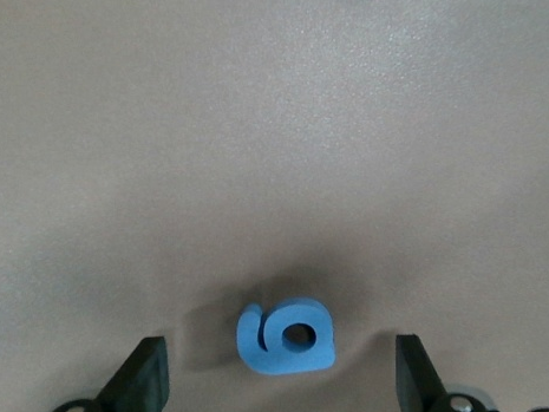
The blue letter at pixel (287,339) lies at roughly 16.2 cm from the camera.
The camera sees the surface at (443,262) at a depth of 15.7 cm.
Measured in 3D, the distance from the surface at (198,69) to the surface at (530,207) is 12.5 cm.
The 3D distance between the blue letter at pixel (287,339) and the surface at (512,142) comes to 10.5 cm.
